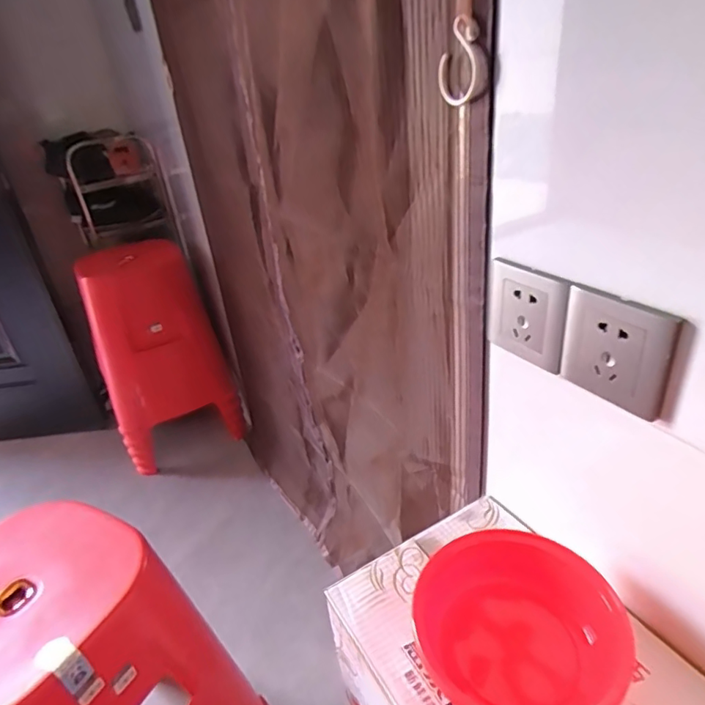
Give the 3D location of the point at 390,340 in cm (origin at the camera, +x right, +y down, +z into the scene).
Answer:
(5.4, -1.7, 73.9)

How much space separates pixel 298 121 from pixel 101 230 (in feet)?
4.355

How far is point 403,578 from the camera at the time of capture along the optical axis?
53.6 cm

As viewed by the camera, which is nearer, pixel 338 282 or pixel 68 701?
pixel 68 701

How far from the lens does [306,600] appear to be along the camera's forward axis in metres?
1.112

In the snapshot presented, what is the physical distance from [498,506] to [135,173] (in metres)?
1.680

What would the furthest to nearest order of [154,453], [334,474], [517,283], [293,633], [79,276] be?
[154,453] > [79,276] > [334,474] > [293,633] > [517,283]

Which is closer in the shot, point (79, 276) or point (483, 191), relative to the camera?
point (483, 191)

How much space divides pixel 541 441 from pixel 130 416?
131.0 cm

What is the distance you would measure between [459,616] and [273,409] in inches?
47.77

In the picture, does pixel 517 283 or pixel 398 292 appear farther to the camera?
pixel 398 292

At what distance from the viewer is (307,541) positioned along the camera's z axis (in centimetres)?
130.2

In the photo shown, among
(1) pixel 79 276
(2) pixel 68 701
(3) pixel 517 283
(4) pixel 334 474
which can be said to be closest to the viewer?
(3) pixel 517 283

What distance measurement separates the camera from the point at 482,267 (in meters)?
0.493

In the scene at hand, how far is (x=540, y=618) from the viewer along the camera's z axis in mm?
467

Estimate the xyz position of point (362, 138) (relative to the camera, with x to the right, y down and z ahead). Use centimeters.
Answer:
(1.1, -24.0, 57.4)

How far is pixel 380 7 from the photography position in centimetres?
47.9

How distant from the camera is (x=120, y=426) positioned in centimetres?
154.3

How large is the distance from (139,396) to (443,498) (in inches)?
43.45

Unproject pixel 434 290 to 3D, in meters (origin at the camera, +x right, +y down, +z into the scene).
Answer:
(0.092, -0.069, 0.571)

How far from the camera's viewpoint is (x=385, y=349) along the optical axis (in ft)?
2.502

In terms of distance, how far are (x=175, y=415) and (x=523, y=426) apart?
1270 millimetres

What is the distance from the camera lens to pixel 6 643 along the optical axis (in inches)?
22.92
